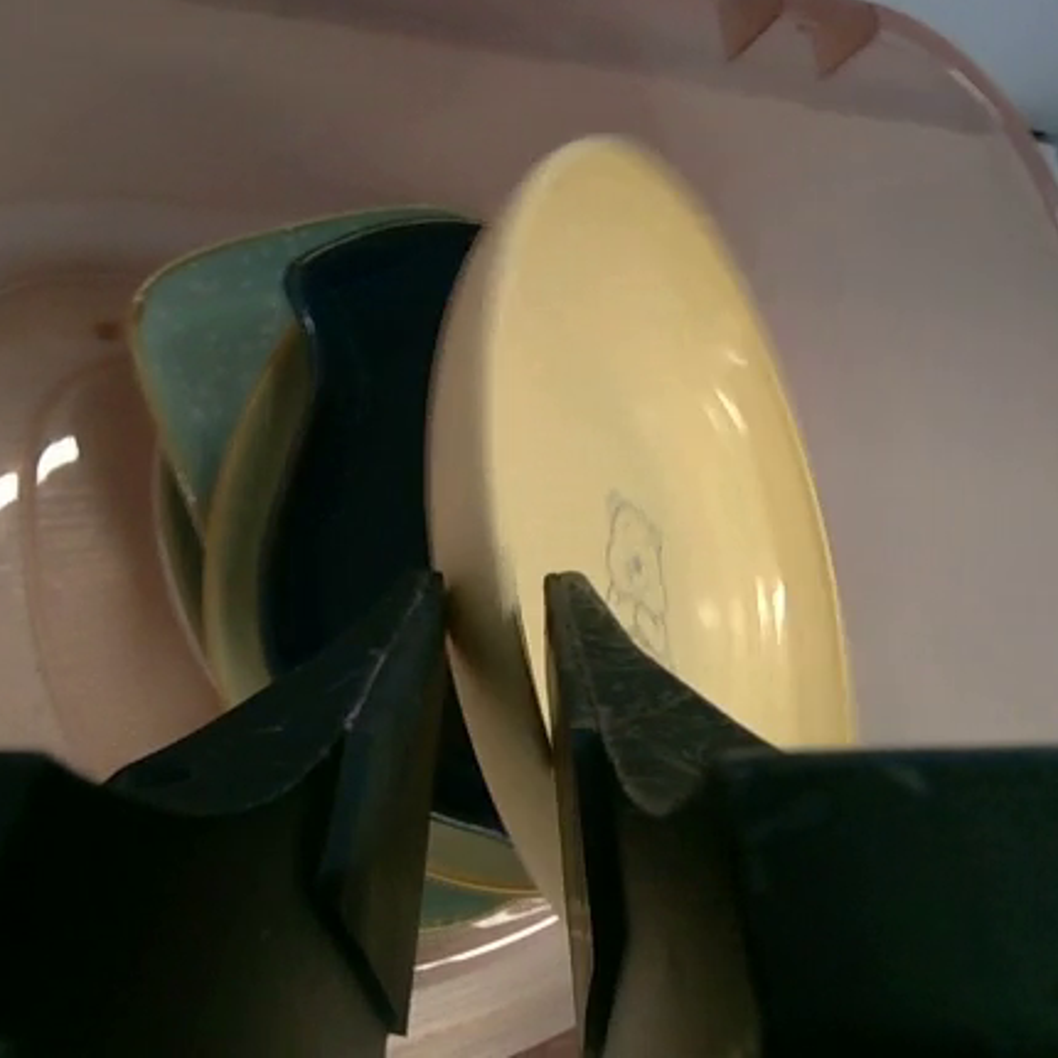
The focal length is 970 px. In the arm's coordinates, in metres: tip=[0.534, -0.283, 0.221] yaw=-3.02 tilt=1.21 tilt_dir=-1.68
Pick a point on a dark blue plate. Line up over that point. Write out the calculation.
Dark blue plate: at (362, 419)
Where the gripper would land: (490, 586)
Gap right in the picture: about 0.010 m, ignoring height (the point only appears left of the landing spot because of the viewpoint)
Gap up in the picture: about 0.053 m
Picture right, in the arm's axes = (cos(yaw), sin(yaw)) = (cos(-3.02), sin(-3.02)) = (-0.993, -0.121)
Picture up, in the arm's axes = (-sin(yaw), cos(yaw)) = (0.121, -0.993)
Move = gap right * picture right + gap up * picture up = 0.010 * (-0.993, -0.121) + 0.053 * (0.121, -0.993) = (-0.004, -0.054) m
Goal = tip + move = (0.534, -0.283) + (-0.004, -0.054) = (0.530, -0.337) m
Distance to move = sqrt((-0.004)^2 + (-0.054)^2) = 0.054 m
Lined up already (within 0.02 m)? 0.054 >= 0.02, so no
